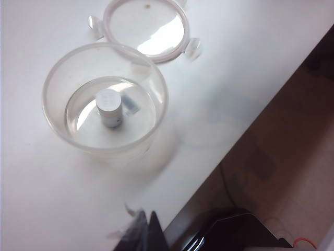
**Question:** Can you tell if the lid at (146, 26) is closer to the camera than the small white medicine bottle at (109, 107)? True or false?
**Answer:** False

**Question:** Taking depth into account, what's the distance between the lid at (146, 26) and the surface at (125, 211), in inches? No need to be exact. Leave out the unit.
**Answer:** 12

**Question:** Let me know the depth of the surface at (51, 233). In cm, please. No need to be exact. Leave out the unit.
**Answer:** 30

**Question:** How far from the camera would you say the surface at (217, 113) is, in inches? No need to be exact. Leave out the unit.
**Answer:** 16

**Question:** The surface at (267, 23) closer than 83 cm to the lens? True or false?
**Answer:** True

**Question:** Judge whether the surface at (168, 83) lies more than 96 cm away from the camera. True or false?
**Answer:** False

